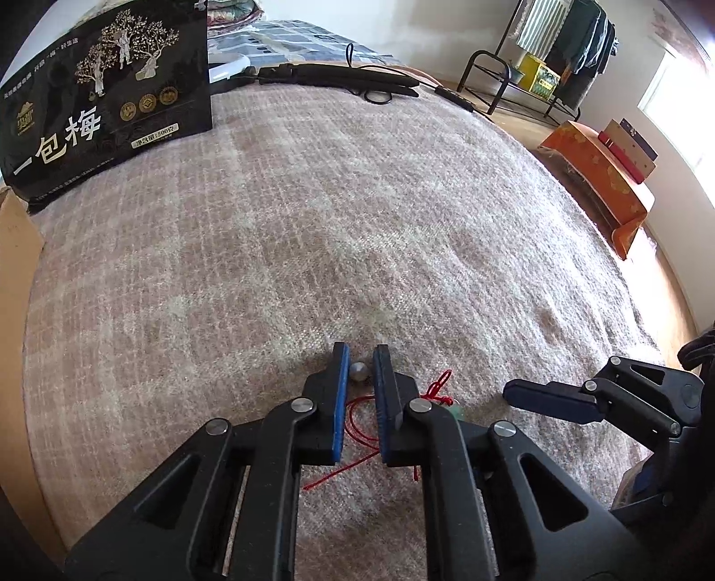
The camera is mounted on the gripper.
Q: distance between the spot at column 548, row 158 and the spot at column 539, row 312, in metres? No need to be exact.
~1.56 m
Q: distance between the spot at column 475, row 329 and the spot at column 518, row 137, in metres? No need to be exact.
~1.65 m
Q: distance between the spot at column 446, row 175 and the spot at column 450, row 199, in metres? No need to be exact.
~0.03 m
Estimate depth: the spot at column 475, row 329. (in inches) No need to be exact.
~6 in
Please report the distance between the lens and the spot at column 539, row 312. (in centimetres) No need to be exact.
~16 cm
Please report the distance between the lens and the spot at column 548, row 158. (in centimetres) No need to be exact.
~117 cm
